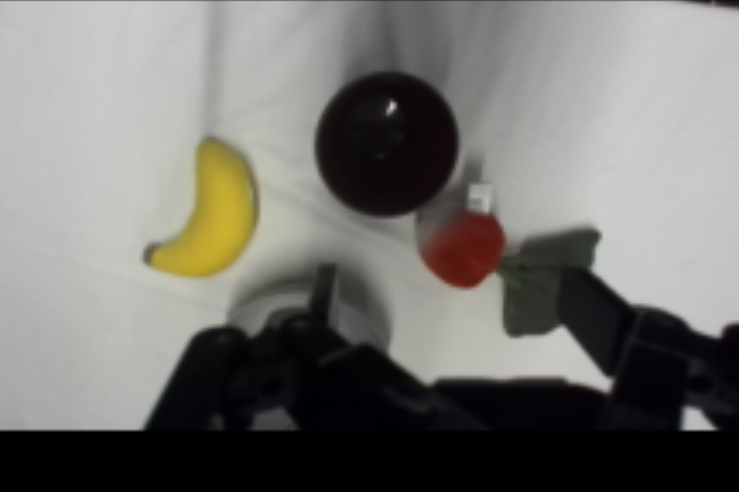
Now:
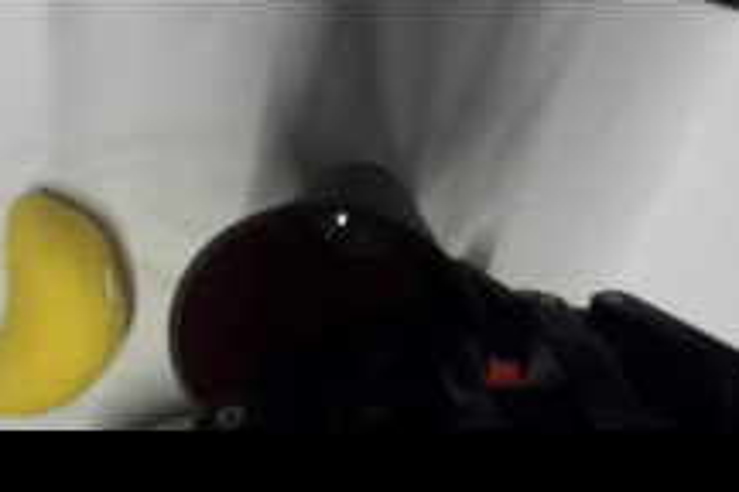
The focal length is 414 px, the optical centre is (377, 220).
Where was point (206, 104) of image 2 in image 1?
[298, 81]
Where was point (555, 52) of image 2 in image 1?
[507, 31]
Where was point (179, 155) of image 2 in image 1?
[283, 114]
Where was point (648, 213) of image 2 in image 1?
[590, 134]
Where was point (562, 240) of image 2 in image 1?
[530, 157]
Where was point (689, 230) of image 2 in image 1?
[623, 145]
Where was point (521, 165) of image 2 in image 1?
[494, 106]
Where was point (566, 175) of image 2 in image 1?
[526, 111]
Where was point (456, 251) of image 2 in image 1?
[457, 167]
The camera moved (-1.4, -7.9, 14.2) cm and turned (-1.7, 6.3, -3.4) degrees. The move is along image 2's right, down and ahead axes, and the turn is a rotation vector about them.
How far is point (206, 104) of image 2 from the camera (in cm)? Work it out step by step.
Same point in image 1: (298, 81)
Lens distortion: small
Without the rotation = (298, 81) rotated by (1.7, -6.3, 3.4) degrees = (258, 57)
Disparity in x = 258 - 206 = 52 px
Pixels from centre = 258 - 377 = -119 px
Depth = (focal length · move right - pixels from centre · move ahead) / disparity = (414 · (-1.4) - (-119) · 14.2) / 52 = (-579.6 - (-1689.8)) / 52 = 1110.2 / 52 = 21.4 cm
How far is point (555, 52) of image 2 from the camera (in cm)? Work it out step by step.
Same point in image 1: (507, 31)
Lens distortion: small
Without the rotation = (507, 31) rotated by (1.7, -6.3, 3.4) degrees = (471, 28)
Disparity in x = 471 - 555 = -84 px
Pixels from centre = 471 - 377 = 94 px
Depth = (focal length · move right - pixels from centre · move ahead) / disparity = (414 · (-1.4) - 94 · 14.2) / (-84) = (-579.6 - 1334.8) / (-84) = -1914.4 / (-84) = 22.8 cm
